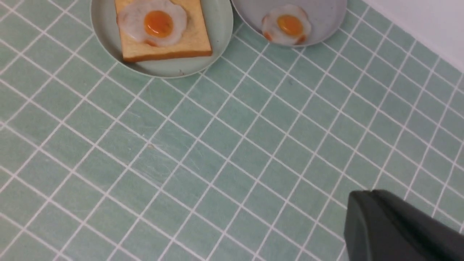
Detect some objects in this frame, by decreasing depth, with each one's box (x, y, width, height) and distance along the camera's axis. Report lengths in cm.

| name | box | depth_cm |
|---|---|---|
| fried egg | [262, 4, 49, 41] | 49.1 |
| gray plate | [91, 0, 142, 78] | 47.9 |
| bread slice | [115, 0, 97, 62] | 44.6 |
| fried egg | [117, 0, 70, 46] | 43.4 |

